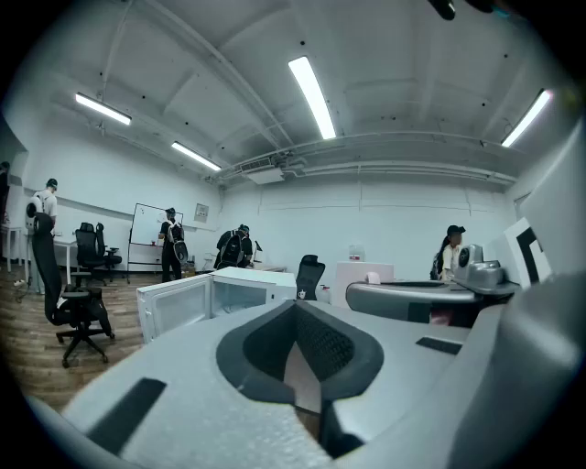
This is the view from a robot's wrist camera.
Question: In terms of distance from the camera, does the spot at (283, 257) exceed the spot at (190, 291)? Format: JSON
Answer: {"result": true}

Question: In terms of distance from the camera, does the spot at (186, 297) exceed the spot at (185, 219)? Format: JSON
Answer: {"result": false}

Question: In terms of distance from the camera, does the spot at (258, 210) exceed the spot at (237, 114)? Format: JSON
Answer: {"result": true}

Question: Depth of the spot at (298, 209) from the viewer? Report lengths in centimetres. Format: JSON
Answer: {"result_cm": 324}

